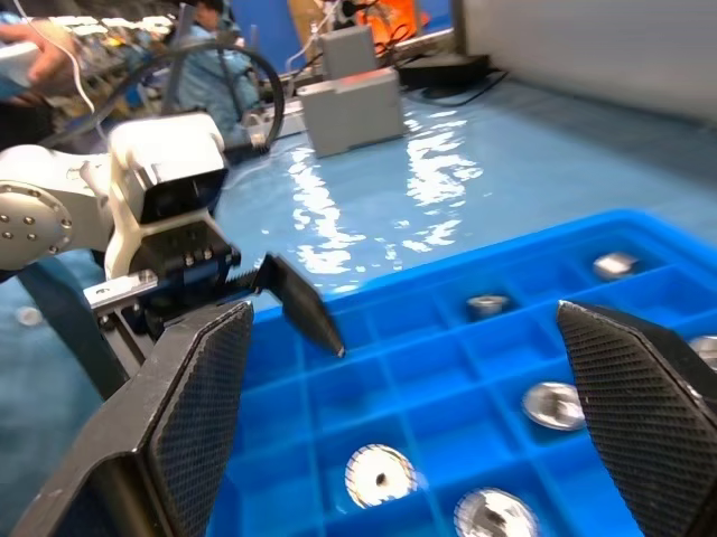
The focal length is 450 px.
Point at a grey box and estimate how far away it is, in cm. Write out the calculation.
Location: (347, 49)
Opposite edges: (322, 57), (373, 47)
Size in the image = √((373 − 322)² + (57 − 47)²) = 52 px
Actual size ≈ 10.4 cm
Depth = focal length × actual size ÷ size in the image = 450 × 10.4 ÷ 52 = 90.0 cm
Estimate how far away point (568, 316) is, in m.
0.100
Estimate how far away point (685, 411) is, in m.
0.064
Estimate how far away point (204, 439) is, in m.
0.072
